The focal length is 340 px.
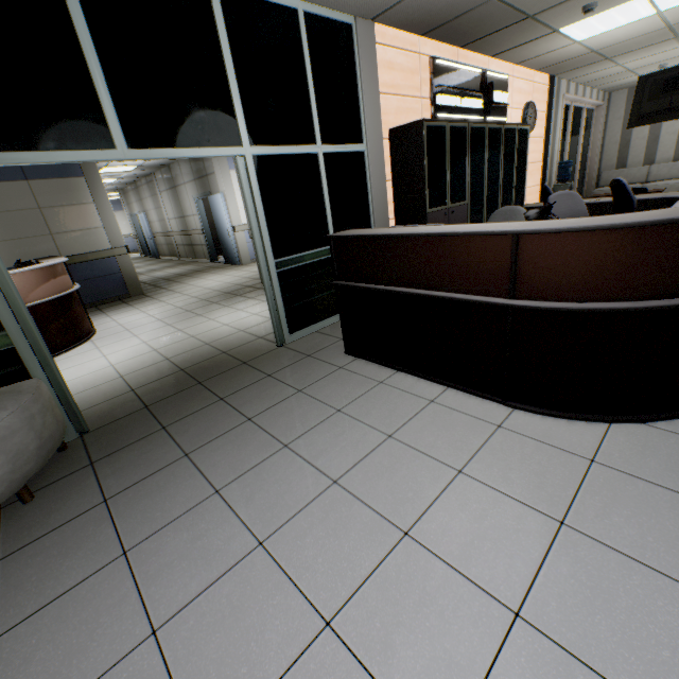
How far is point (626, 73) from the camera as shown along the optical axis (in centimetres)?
823

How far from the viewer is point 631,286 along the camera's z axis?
5.85ft

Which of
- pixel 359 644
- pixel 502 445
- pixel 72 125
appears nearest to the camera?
pixel 359 644

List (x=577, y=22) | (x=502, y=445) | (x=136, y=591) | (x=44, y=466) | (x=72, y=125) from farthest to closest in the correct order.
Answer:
(x=577, y=22) → (x=72, y=125) → (x=44, y=466) → (x=502, y=445) → (x=136, y=591)

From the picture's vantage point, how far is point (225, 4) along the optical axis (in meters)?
2.90

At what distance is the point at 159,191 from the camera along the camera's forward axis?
43.0ft

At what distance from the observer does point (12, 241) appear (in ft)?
21.4

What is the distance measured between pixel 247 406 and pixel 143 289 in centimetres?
764

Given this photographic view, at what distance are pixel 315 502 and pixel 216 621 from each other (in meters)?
0.65

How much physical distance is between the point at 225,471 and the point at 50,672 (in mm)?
1039

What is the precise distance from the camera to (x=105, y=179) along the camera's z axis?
12.9 m

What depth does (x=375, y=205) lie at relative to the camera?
4512 mm

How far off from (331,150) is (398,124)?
130 cm

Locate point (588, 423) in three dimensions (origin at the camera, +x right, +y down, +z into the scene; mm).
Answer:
(1549, 525, 2113)

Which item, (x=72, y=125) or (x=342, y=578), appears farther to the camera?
(x=72, y=125)

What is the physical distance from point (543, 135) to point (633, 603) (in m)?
9.40

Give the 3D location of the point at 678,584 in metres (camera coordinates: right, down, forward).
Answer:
(1.27, 0.92, 1.27)

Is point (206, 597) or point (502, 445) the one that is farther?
point (502, 445)

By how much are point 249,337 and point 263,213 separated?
1.59 m

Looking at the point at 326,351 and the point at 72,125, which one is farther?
the point at 326,351

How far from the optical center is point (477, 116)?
5.72 metres

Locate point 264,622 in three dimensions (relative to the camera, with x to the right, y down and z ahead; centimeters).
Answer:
(-30, 112, 135)

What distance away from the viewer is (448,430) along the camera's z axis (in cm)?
224
